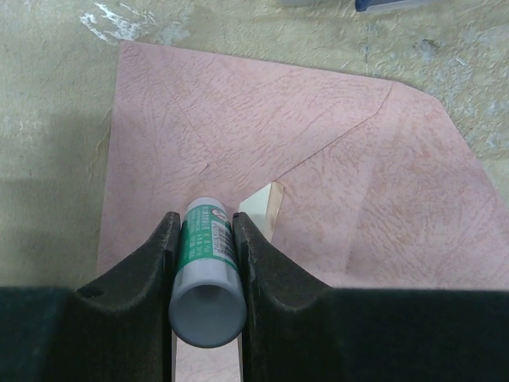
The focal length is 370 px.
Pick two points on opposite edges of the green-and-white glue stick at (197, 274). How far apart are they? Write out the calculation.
Real size ≈ 1.7 cm
Edge pixels: (174, 279), (237, 267)
Apparent size = √((237 − 174)² + (279 − 267)²) = 64 px
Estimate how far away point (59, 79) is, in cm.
16.0
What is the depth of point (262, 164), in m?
0.16
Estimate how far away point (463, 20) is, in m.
0.14
